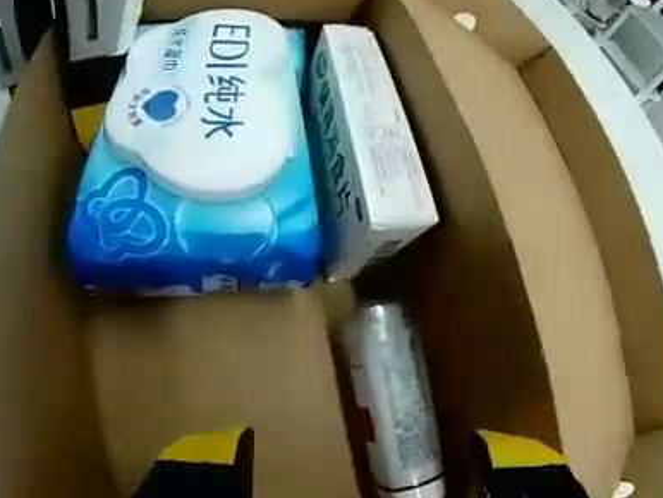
- From where this photo was taken, how far away is the surface at (x=249, y=86) in centimetres? Roughly is fine.
- Approximately 13 centimetres.
- What distance is the surface at (x=416, y=79) from the camera at in centimetres? Roughly is fine.
- Approximately 14 centimetres.
- I want to know how far the surface at (x=342, y=400) is from the camera. Answer in centimetres. Roughly is fine.
- Approximately 16 centimetres.
- The surface at (x=282, y=184) is how far from the camera in centimetres? Roughly is fine.
- Approximately 13 centimetres.
